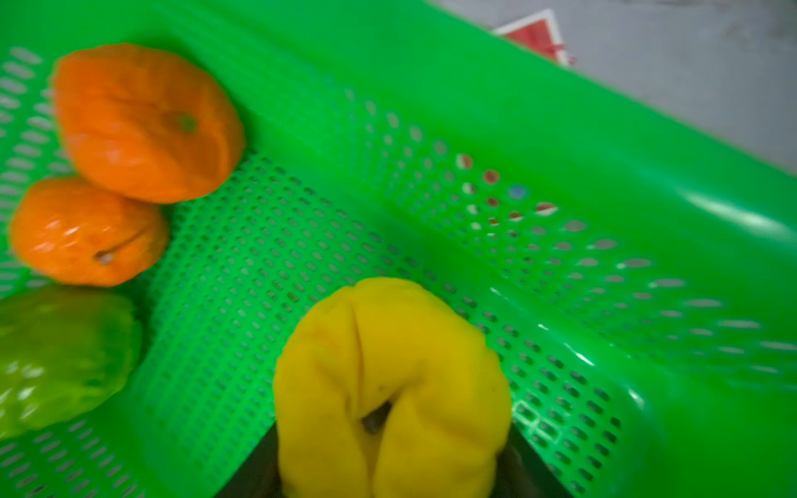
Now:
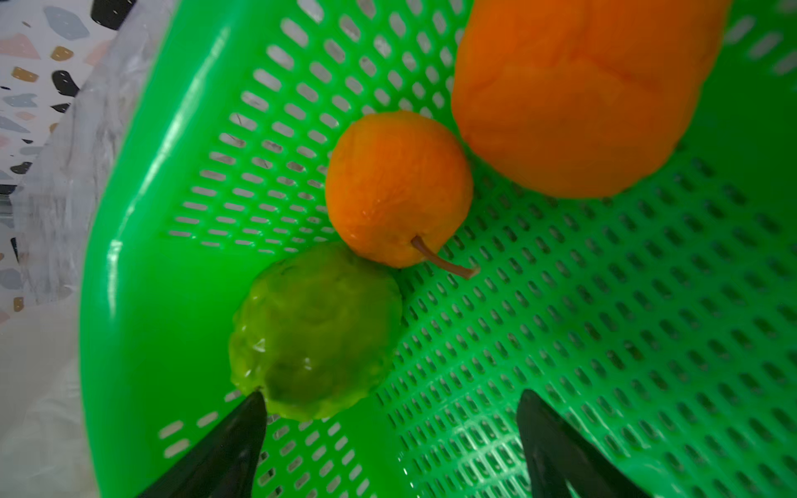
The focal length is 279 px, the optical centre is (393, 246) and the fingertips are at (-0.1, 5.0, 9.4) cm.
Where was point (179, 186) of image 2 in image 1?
out of view
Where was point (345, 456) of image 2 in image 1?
[92, 454]
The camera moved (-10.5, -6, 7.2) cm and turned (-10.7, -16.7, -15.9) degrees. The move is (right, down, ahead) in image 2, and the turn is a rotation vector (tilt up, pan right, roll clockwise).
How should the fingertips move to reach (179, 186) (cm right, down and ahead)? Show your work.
Match in image 1: out of view, so can't triangulate
Estimated depth ≈ 9.3 cm
Right of the camera = (x - centre x) × depth / focal length = (179 - 393) × 9.3 / 279 = -7.1 cm
Down from the camera = (y - centre y) × depth / focal length = (186 - 246) × 9.3 / 279 = -2.0 cm
Offset = (right, down, depth) - fingertips = (-7.1, -2.0, 9.3) - (-0.1, 5.0, 9.4) = (-7.0, -7.0, -0.1) cm
Would closing now pinch that exact spot? no
